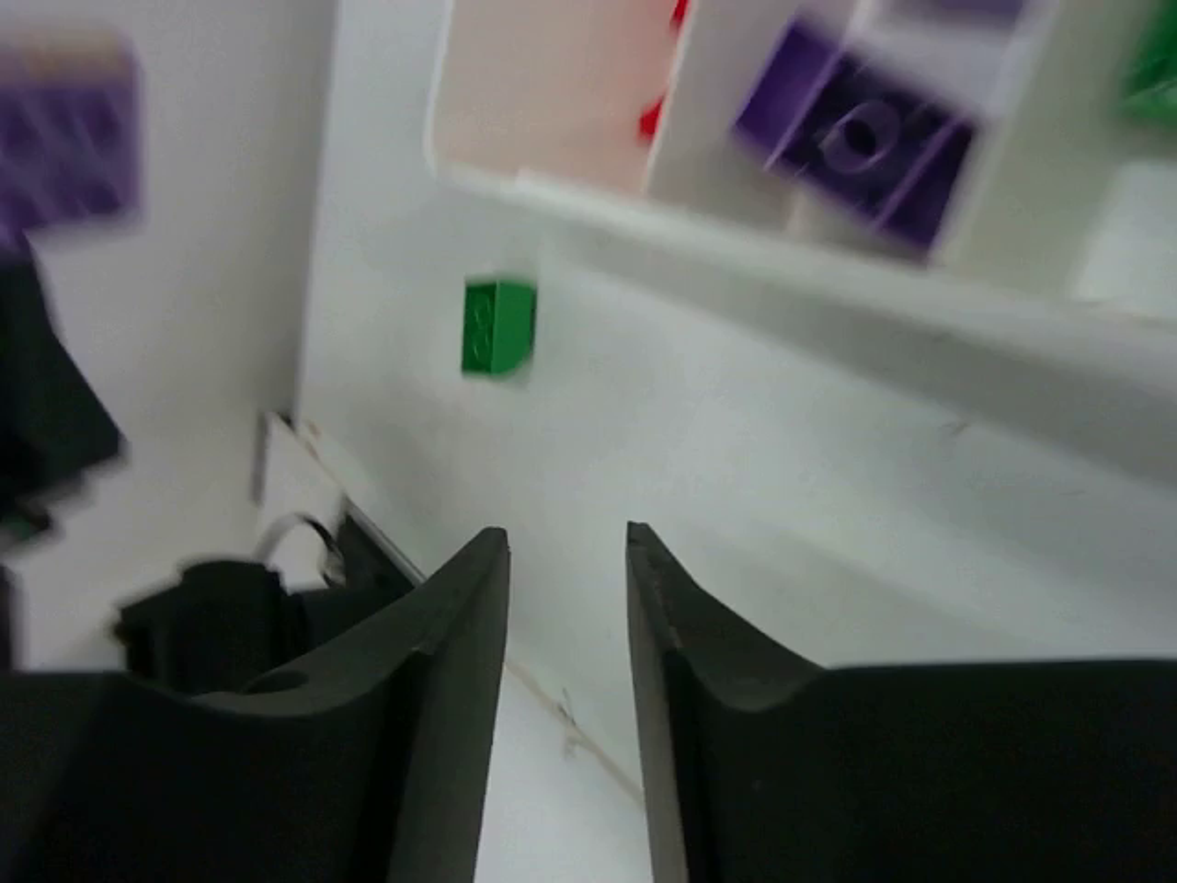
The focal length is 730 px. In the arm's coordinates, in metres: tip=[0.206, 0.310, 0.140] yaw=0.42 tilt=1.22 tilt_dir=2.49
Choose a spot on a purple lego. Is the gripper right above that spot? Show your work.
Purple lego: at (828, 118)
Spot straight below the gripper: (877, 528)
Offset right in the image: about 0.028 m (measured in the arm's xy plane; from this camera angle, the point appears left of the landing spot)
Offset up in the image: about 0.097 m
Image right, in the arm's axes = (cos(yaw), sin(yaw)) = (cos(0.42), sin(0.42)) = (0.913, 0.408)
Image up, in the arm's axes = (-sin(yaw), cos(yaw)) = (-0.408, 0.913)
Move = offset right * image right + offset up * image up = 0.028 * (0.913, 0.408) + 0.097 * (-0.408, 0.913) = (-0.014, 0.100) m
Goal = tip + move = (0.206, 0.310) + (-0.014, 0.100) = (0.192, 0.410) m
Length of the move = sqrt((-0.014)^2 + 0.100^2) = 0.101 m
Lined up (within 0.02 m)? 0.101 >= 0.02, so no
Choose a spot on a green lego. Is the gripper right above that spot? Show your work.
Green lego: at (501, 304)
Spot straight below the gripper: (877, 528)
Offset right in the image: about -0.165 m
Offset up in the image: about 0.103 m
Image right, in the arm's axes = (cos(yaw), sin(yaw)) = (cos(0.42), sin(0.42)) = (0.913, 0.408)
Image up, in the arm's axes = (-sin(yaw), cos(yaw)) = (-0.408, 0.913)
Move = offset right * image right + offset up * image up = -0.165 * (0.913, 0.408) + 0.103 * (-0.408, 0.913) = (-0.193, 0.027) m
Goal = tip + move = (0.206, 0.310) + (-0.193, 0.027) = (0.013, 0.337) m
Length of the move = sqrt((-0.193)^2 + 0.027^2) = 0.195 m
Lined up (within 0.02 m)? 0.195 >= 0.02, so no
